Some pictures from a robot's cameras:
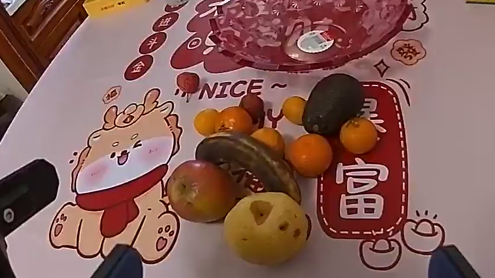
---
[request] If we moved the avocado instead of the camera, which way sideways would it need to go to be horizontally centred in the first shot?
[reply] left
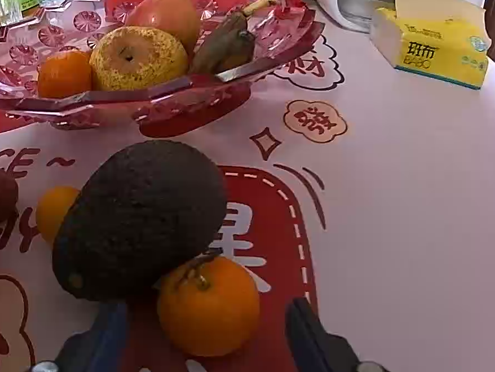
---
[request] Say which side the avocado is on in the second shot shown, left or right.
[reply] left
